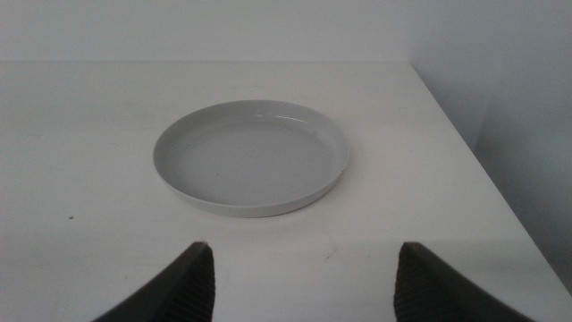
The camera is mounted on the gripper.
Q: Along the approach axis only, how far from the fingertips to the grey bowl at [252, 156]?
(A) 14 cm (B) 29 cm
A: B
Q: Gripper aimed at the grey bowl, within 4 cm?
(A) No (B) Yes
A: A
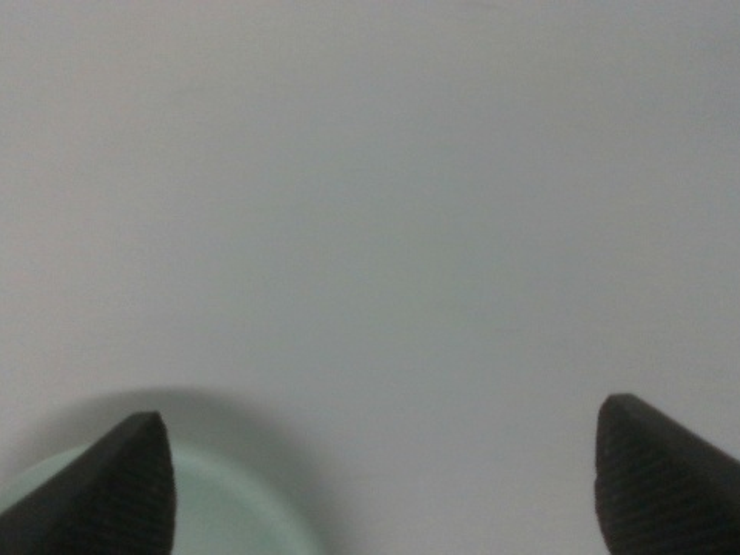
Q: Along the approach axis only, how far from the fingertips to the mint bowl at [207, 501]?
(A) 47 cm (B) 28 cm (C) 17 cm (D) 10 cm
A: C
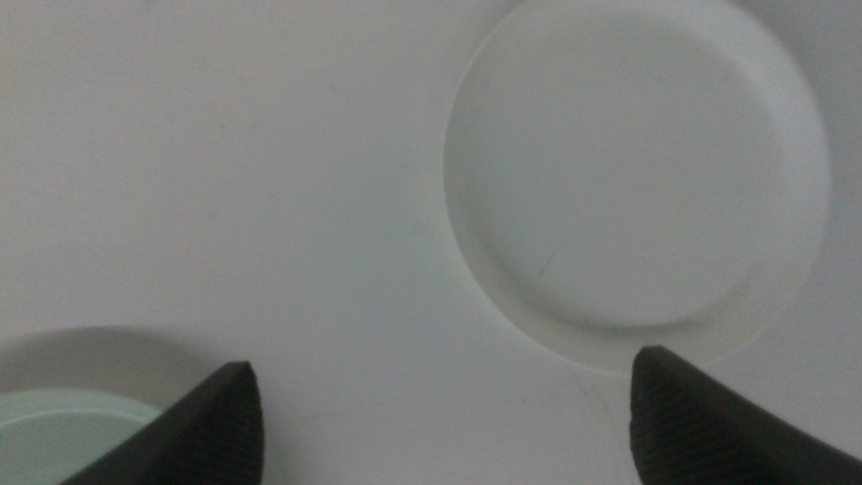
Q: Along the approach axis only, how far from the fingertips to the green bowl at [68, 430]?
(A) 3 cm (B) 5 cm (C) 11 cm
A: C
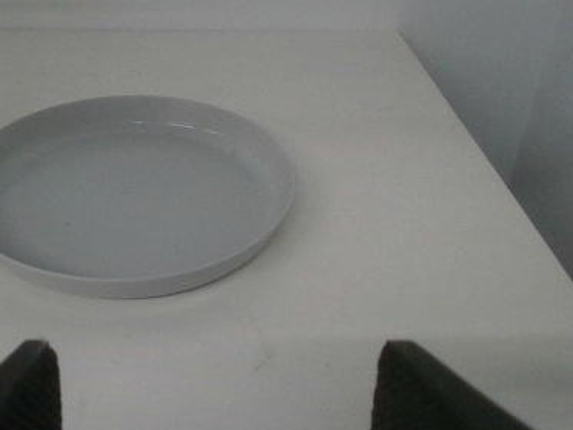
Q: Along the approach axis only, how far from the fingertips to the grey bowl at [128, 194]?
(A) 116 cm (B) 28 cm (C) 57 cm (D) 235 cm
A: B
